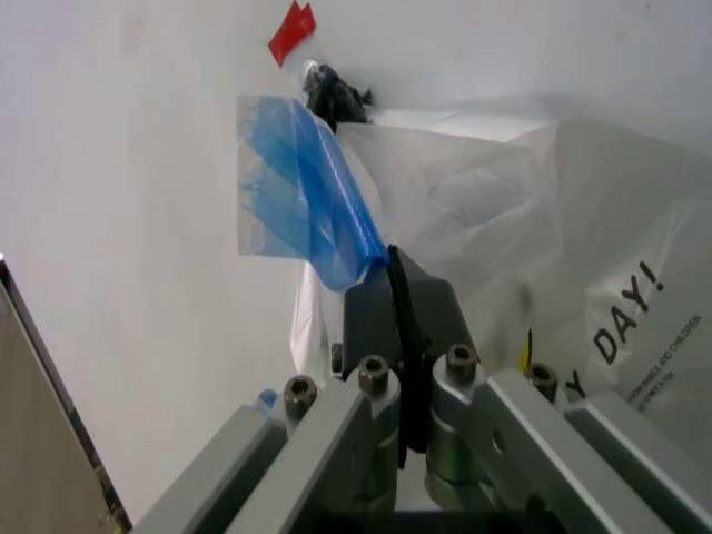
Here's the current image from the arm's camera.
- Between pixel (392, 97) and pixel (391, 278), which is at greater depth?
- It would be pixel (392, 97).
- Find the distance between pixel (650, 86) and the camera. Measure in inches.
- It's about 10.5 inches away.
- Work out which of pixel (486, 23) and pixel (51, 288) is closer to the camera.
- Pixel (486, 23) is closer.
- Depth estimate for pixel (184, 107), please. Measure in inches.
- The camera is 18.8 inches from pixel (184, 107).
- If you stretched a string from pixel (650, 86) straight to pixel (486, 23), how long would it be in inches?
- It's about 5.0 inches.
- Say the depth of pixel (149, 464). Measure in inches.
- Looks like 27.2 inches.
